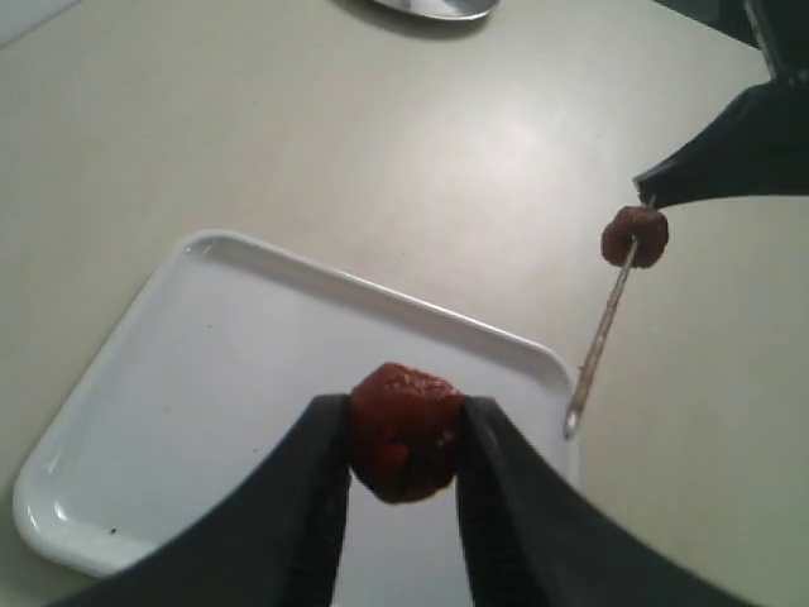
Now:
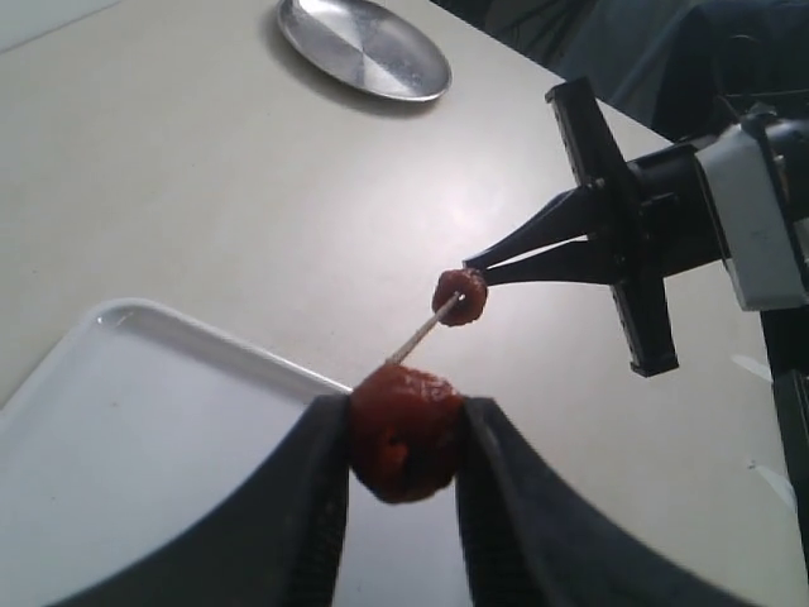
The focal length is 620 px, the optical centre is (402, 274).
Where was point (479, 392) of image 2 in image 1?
[551, 303]
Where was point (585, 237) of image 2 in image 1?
moved
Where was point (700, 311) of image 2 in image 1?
[778, 215]
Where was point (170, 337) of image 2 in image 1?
[252, 263]
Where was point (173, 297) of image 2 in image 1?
[251, 227]
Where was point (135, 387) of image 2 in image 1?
[227, 309]
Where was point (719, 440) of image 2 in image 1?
[802, 340]
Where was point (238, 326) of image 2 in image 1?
[313, 251]
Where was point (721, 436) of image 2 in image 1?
[803, 337]
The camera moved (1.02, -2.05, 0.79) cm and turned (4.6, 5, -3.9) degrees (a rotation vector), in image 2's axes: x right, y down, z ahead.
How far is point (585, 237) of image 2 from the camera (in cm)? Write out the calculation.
Same point in image 1: it moved, so can't triangulate
Depth ~ 31.4 cm
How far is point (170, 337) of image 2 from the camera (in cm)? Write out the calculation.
Same point in image 1: (252, 263)
Lens distortion: small
Without the rotation = (252, 263) rotated by (-4.6, -5, 3.9) degrees = (193, 301)
Disparity in y = 301 - 337 = -36 px
Pixels from centre = 301 - 274 = 27 px
Depth = (focal length * move down - pixels from centre * move ahead) / disparity = (620 * (-2.05) - 27 * 0.79) / (-36) = (-1271 - 21.33) / (-36) = -1292.33 / (-36) = 35.9 cm
